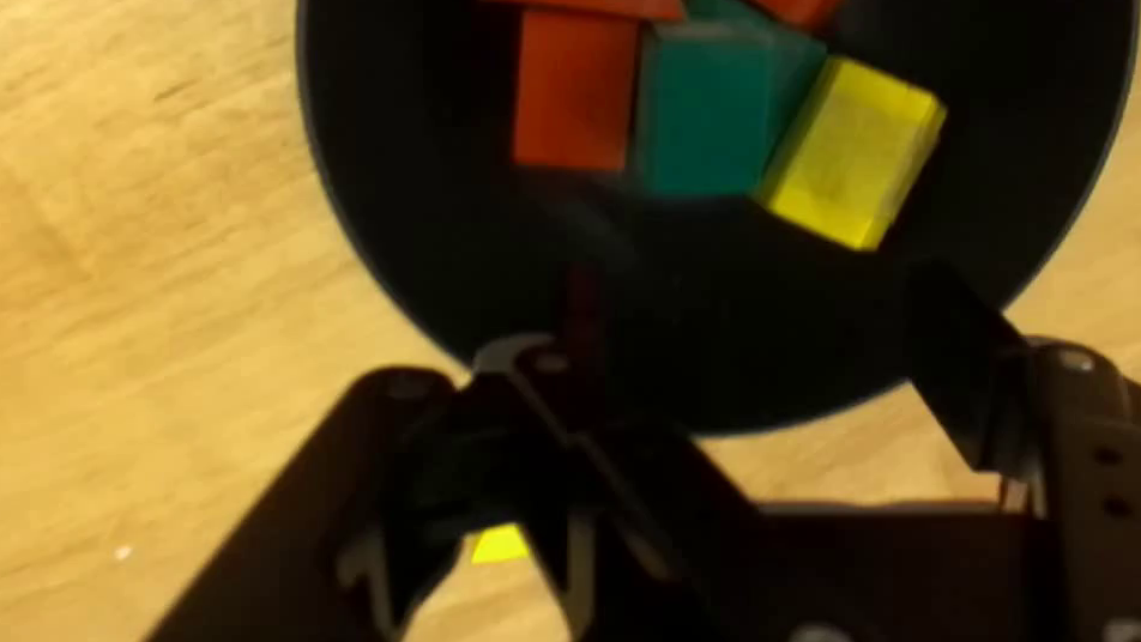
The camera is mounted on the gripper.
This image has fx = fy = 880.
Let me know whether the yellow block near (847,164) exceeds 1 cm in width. Yes.
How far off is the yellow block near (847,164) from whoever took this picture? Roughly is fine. About 21 cm.
